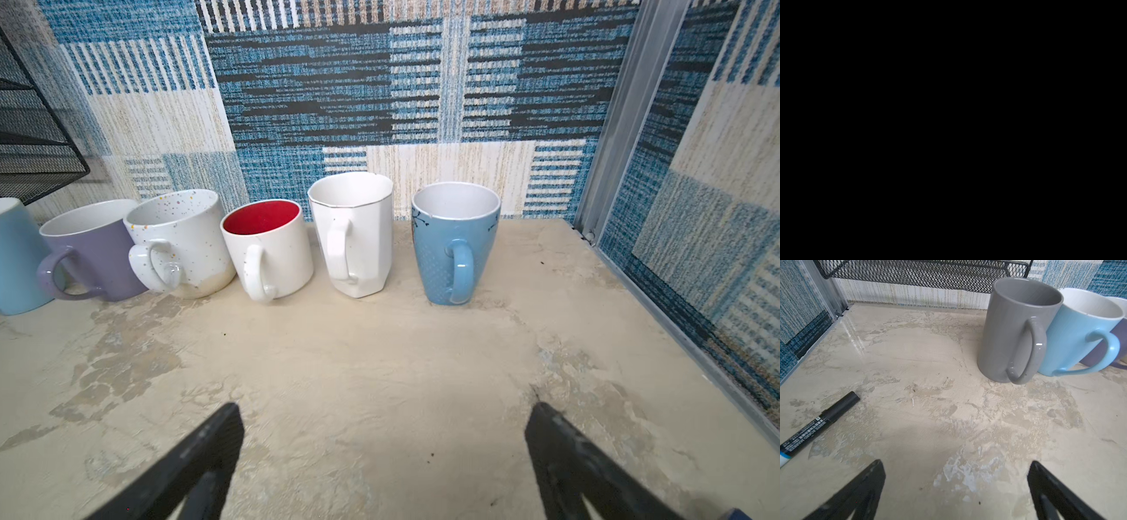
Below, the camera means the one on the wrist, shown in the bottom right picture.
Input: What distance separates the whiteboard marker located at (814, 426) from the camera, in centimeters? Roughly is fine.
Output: The whiteboard marker located at (814, 426) sits about 17 centimeters away.
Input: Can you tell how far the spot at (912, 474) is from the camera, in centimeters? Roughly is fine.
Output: Roughly 16 centimeters.
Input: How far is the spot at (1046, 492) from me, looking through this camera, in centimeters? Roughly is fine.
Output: It's 7 centimeters away.
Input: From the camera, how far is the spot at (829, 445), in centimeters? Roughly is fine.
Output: It's about 17 centimeters away.
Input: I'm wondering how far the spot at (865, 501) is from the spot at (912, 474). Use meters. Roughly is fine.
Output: Around 0.07 meters, point to point.
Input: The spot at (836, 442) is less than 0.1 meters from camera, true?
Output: No.
